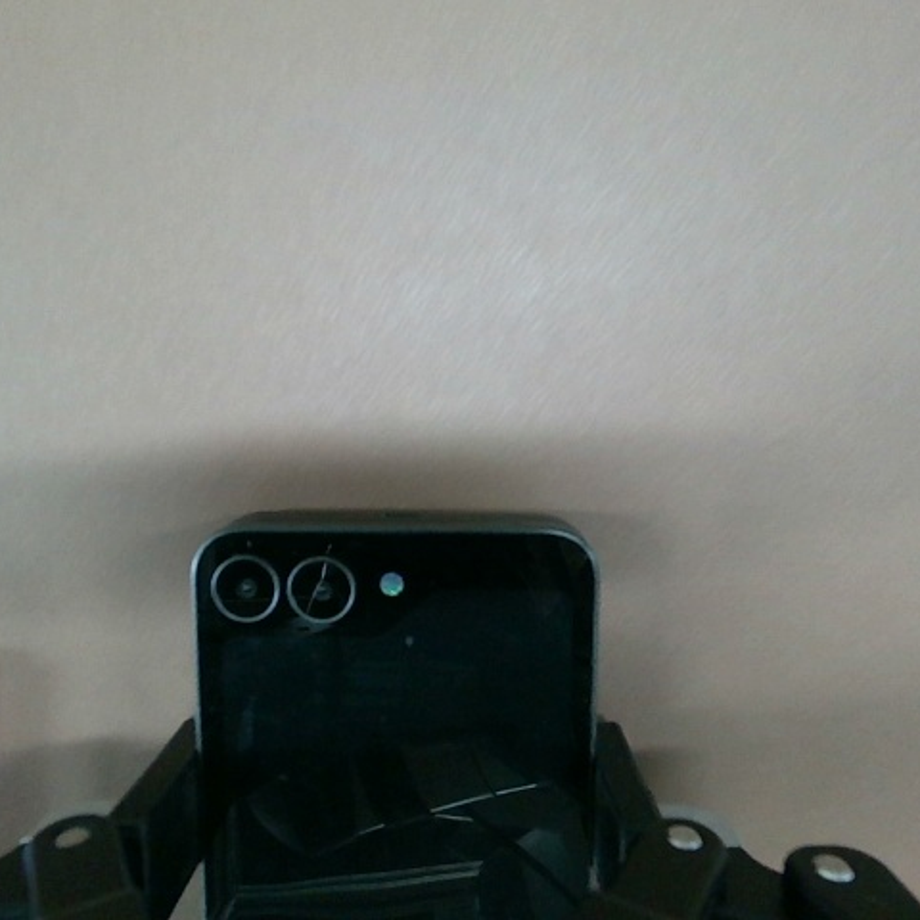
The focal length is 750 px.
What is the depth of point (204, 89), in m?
0.134
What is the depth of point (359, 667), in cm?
12.9
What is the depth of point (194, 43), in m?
0.134
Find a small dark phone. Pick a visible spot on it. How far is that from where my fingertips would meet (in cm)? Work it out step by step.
Where the fingertips would meet: pixel (402, 749), depth ≈ 16.4 cm
Small dark phone: pixel (397, 719), depth ≈ 13.0 cm
Ahead = object depth − fingertip depth = 13.0 − 16.4 = -3.4 cm
Right of the fingertips ≈ 0.1 cm
Down from the fingertips ≈ -1.8 cm
Total distance = √(ahead² + right² + down²) = √((-3.4)² + 0.1² + (-1.8)²) = 3.8 cm
